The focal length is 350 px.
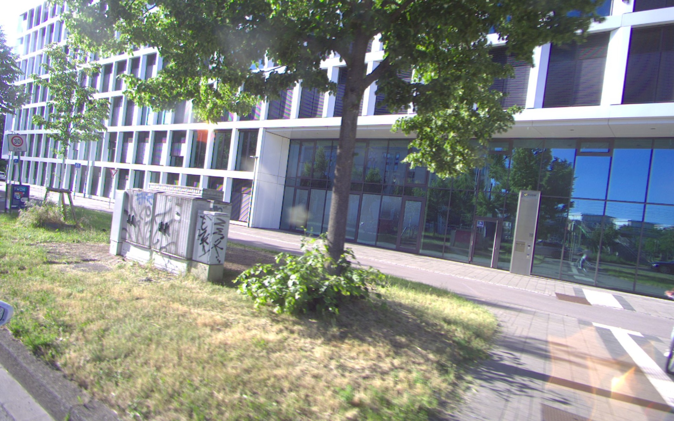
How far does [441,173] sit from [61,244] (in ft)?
27.5

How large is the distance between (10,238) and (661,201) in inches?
852

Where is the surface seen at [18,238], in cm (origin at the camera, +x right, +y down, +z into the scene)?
(-727, 41, 787)

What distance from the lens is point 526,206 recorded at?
15838 mm

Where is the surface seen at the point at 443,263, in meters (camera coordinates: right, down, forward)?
(5.01, 2.00, 16.51)

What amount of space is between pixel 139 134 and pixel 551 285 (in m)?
34.1

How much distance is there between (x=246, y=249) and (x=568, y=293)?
39.0 feet

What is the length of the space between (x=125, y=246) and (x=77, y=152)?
39697 mm

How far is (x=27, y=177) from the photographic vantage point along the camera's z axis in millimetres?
46529

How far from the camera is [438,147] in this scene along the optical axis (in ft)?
19.7

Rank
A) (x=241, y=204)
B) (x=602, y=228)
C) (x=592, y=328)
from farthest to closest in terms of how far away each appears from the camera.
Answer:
(x=241, y=204)
(x=602, y=228)
(x=592, y=328)

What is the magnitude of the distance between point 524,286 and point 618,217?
6.09 m

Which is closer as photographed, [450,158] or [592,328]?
[450,158]

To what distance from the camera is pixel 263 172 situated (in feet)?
77.2

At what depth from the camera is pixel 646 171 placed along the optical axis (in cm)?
1444

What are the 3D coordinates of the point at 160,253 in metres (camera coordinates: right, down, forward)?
(-3.39, 0.61, 6.62)

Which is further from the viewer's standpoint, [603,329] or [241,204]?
[241,204]

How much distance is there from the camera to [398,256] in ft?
56.4

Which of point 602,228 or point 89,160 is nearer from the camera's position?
point 602,228

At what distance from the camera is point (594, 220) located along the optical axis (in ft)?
50.2

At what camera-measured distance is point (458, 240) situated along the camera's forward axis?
32.0 m

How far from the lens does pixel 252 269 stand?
28.2 feet

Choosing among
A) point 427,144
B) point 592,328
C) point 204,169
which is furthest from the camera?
point 204,169
